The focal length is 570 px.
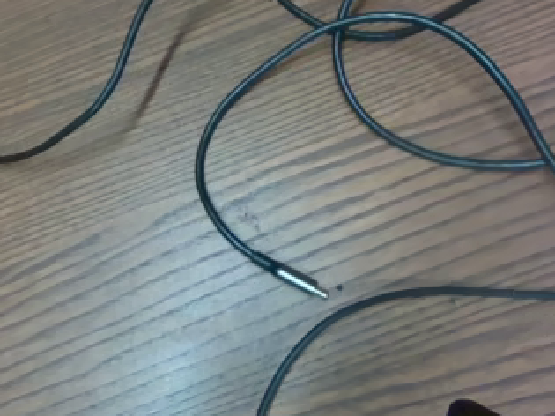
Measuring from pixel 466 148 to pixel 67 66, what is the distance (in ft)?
0.77

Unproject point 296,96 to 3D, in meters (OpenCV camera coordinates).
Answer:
(0.009, -0.063, 0.334)

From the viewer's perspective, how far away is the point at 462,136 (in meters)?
0.33

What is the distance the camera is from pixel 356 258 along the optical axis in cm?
31.5

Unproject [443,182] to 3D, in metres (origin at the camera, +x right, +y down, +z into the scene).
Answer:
(0.085, -0.013, 0.324)

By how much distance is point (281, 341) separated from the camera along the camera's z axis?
306mm

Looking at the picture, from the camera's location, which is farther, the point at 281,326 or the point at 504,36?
the point at 504,36

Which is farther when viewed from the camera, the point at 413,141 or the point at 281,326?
the point at 413,141

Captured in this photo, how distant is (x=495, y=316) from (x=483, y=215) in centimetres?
5.1

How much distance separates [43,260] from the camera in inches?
12.38

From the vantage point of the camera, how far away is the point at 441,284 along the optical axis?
31.2 cm

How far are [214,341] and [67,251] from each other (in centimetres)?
9.9

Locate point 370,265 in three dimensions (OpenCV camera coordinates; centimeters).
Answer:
(4.7, 3.0, 31.4)

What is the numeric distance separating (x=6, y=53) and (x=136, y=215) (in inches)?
5.52

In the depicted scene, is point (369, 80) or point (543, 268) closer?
point (543, 268)

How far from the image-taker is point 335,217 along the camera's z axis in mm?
320

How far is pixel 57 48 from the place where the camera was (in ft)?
1.12

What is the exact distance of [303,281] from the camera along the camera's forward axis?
310 millimetres

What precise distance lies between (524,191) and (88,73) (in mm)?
251

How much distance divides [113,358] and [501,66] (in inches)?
10.38

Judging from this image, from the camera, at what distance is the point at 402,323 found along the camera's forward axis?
1.012 feet
